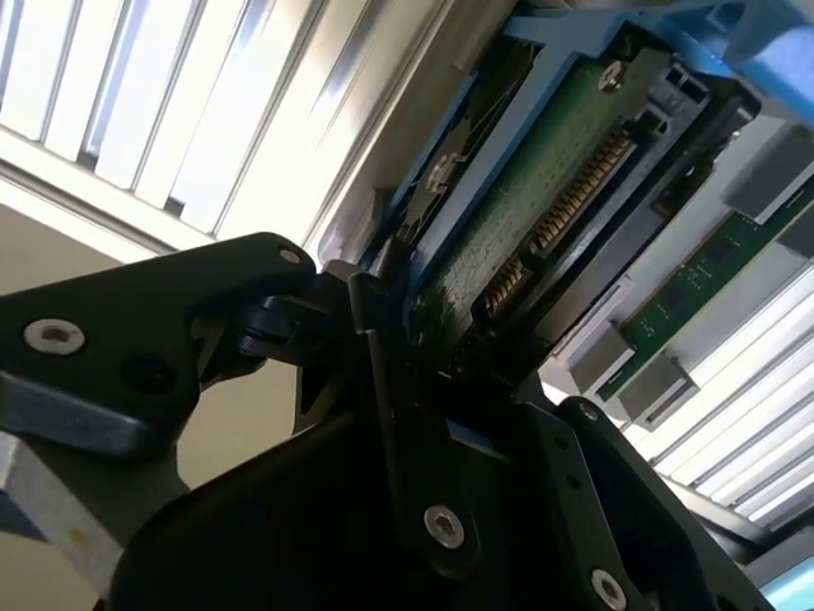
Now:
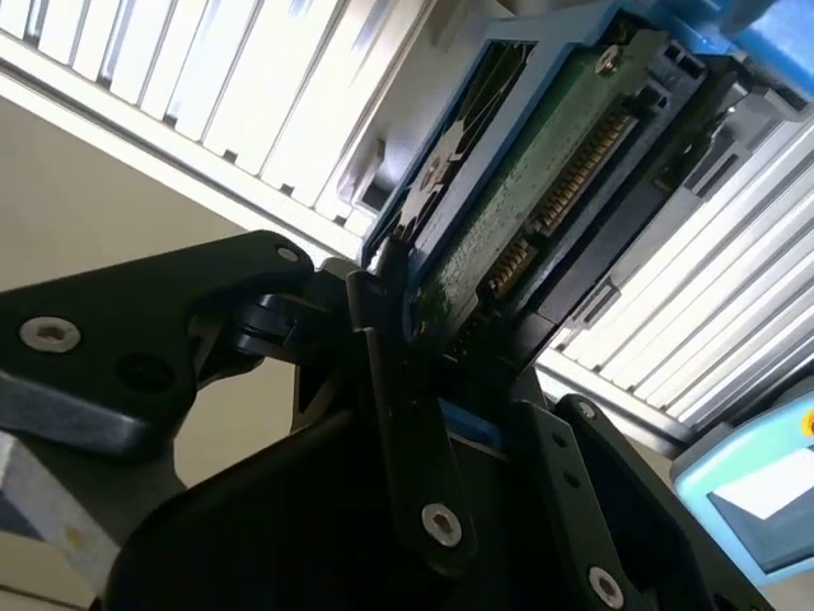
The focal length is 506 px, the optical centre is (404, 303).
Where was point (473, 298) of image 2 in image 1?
moved
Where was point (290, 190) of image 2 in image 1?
hidden
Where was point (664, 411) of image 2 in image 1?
[731, 509]
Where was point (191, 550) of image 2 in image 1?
on the gripper
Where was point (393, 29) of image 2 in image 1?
[391, 40]
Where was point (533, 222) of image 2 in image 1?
moved
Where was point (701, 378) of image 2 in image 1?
[783, 473]
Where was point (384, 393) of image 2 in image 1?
on the gripper
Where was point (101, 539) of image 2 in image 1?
on the gripper
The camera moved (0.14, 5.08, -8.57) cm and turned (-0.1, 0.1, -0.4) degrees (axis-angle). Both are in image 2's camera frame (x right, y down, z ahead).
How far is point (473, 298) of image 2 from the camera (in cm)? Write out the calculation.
Match in image 1: it moved, so can't triangulate
Estimated depth ~ 10.9 cm
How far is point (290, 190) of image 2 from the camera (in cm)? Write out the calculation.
Match in image 1: hidden, so can't triangulate
Estimated depth ~ 33.8 cm
